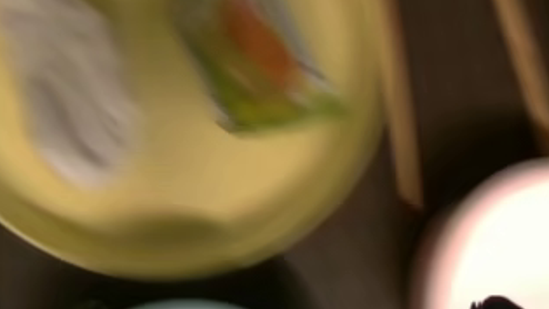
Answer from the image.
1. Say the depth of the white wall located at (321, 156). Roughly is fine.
I can't answer that: there isn't a white wall in the photo.
2. Does the yellow plate located at (136, 58) sit beyond the 13 centimetres mark from the camera?
Yes
3. Please tell me the depth of the green-and-orange wrapper as seen from the camera. Roughly is fine.
About 24 centimetres from the camera.
4. distance camera pixel (291, 302)
Roughly is fine.
The depth is 25 centimetres.
5. depth of pixel (28, 250)
Roughly is fine.
Pixel (28, 250) sits about 23 centimetres away.
